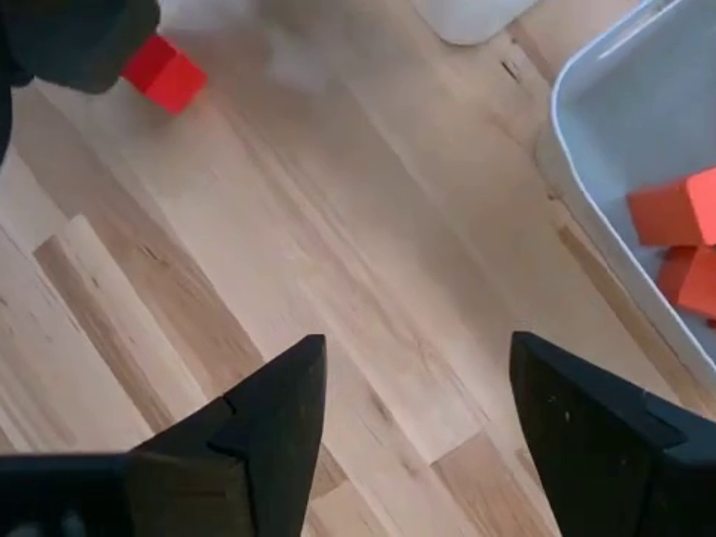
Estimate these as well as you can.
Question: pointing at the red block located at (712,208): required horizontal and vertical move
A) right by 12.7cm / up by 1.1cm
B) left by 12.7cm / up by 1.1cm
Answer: A

